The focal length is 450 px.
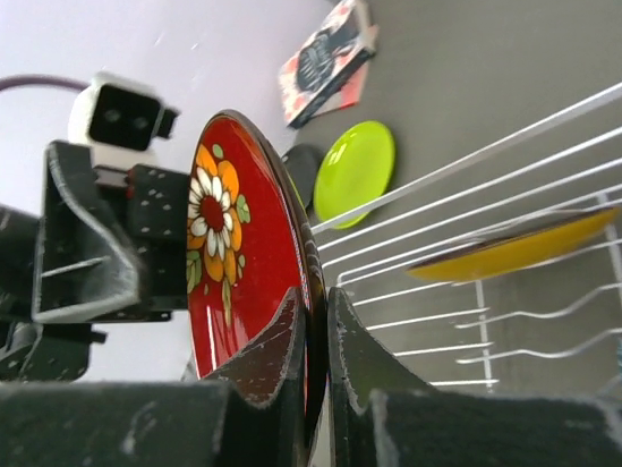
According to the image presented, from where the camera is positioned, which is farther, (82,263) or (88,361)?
(88,361)

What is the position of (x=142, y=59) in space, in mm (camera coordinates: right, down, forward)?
(-268, -277, 717)

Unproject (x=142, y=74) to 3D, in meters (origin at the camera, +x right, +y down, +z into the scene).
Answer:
(-0.270, -0.255, 0.722)

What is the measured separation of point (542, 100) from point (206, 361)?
1.244 ft

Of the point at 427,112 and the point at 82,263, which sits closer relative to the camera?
the point at 82,263

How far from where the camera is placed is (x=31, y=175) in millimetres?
681

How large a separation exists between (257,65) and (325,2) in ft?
0.62

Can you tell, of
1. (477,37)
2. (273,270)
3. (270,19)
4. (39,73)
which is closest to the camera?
(273,270)

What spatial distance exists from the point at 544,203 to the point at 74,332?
397 millimetres

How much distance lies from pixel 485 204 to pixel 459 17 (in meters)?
0.26

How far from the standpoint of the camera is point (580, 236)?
0.26 m

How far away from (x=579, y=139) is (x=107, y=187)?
37.0 centimetres

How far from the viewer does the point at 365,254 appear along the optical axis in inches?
21.59

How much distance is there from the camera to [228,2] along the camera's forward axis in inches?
29.96

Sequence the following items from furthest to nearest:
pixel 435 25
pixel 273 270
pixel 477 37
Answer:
1. pixel 435 25
2. pixel 477 37
3. pixel 273 270

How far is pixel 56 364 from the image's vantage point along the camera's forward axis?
0.34 m

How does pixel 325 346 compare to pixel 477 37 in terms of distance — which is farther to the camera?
pixel 477 37

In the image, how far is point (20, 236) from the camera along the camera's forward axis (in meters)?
0.30

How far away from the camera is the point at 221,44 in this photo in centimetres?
77.3

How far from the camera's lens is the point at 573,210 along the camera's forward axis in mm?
356

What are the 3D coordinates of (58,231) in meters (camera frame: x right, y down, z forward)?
(-0.134, -0.001, 0.241)

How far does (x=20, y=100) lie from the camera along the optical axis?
25.72 inches

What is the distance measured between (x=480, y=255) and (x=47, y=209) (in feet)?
0.80
